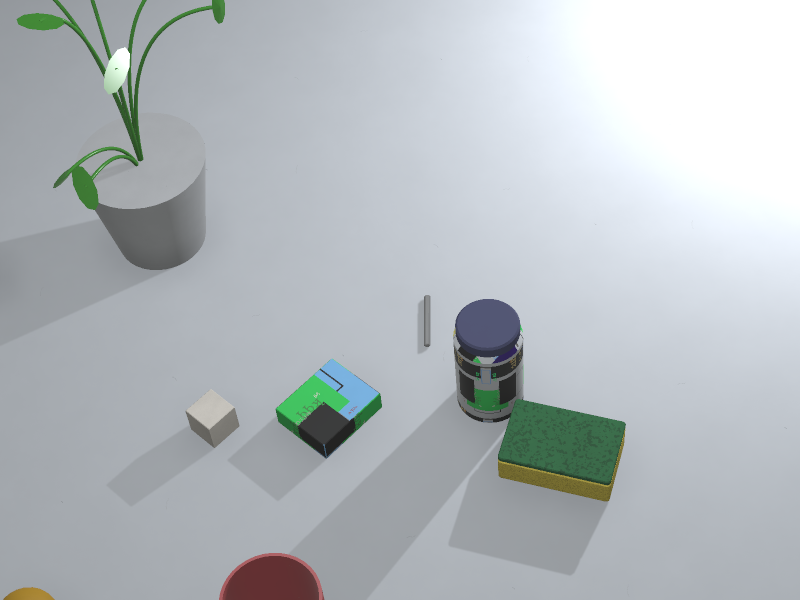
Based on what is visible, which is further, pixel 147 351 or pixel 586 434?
pixel 147 351

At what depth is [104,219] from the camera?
5.468ft

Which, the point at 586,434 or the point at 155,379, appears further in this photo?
the point at 155,379

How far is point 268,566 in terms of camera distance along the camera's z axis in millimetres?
1384

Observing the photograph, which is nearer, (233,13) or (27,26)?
(27,26)

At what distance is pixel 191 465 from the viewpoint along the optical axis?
5.152 feet

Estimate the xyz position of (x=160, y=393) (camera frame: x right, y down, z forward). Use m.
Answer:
(-0.252, 0.099, 1.628)

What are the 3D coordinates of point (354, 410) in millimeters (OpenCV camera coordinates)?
(-46, 112, 1567)

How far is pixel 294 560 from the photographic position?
4.484ft

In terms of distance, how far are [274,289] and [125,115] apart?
252 mm

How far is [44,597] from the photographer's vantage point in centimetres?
143.6

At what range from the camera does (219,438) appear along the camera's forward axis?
1577 mm

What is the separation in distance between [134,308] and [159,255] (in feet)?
0.212

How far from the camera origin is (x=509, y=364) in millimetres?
1501

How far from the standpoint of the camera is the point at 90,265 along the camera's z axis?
1745 millimetres

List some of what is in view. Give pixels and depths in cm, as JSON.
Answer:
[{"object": "box", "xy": [329, 408], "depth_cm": 157.1}, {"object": "sponge", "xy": [561, 450], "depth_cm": 150.7}]

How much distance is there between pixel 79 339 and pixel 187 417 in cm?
18.3

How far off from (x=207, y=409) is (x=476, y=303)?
0.296m
